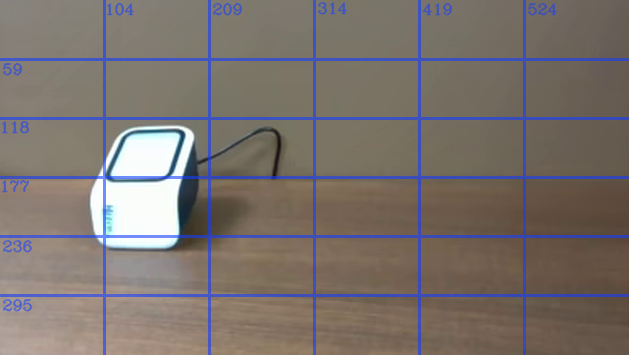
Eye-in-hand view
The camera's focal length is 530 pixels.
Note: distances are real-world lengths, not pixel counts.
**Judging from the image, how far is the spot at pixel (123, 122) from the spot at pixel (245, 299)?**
325 millimetres

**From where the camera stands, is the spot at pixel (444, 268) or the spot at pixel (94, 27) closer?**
the spot at pixel (444, 268)

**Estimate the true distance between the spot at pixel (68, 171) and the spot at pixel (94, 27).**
200 millimetres

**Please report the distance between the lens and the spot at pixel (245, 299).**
426 millimetres

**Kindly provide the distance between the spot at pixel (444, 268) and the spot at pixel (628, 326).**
130 millimetres

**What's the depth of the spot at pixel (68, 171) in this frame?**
676 millimetres

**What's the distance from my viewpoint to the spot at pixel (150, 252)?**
498 millimetres

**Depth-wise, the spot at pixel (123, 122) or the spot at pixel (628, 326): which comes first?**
the spot at pixel (628, 326)

